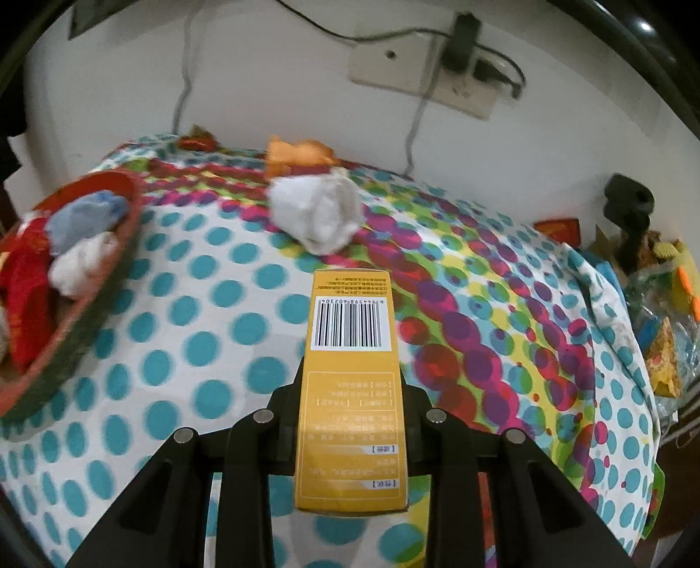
Width-wise, the yellow carton comes in at 0.028 m.
Weighing the rumpled polka-dot cloth against the orange scrap for camera distance, the nearer is the rumpled polka-dot cloth.
